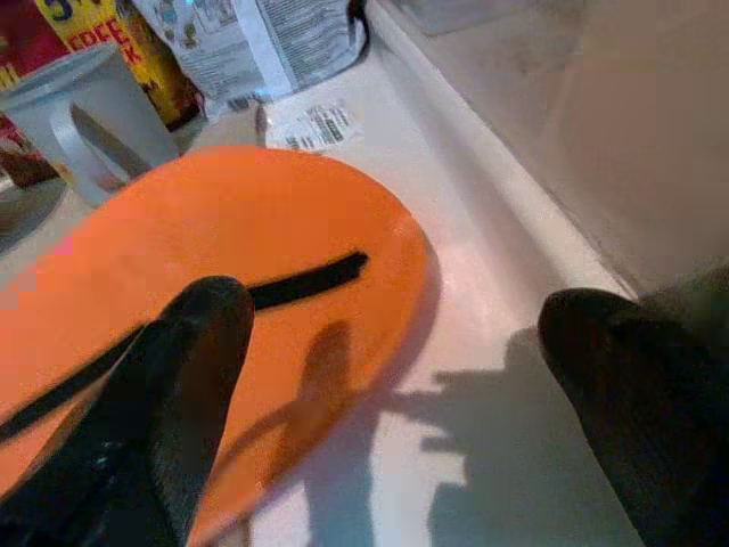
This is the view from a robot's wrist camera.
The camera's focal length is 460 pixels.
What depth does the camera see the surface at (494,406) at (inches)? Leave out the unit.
4.9
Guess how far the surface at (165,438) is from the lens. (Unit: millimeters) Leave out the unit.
61
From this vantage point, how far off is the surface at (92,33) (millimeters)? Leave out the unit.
329
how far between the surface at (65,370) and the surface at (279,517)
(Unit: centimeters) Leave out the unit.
12.1
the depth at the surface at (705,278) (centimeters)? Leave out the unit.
7.3
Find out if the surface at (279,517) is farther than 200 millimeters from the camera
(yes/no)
no
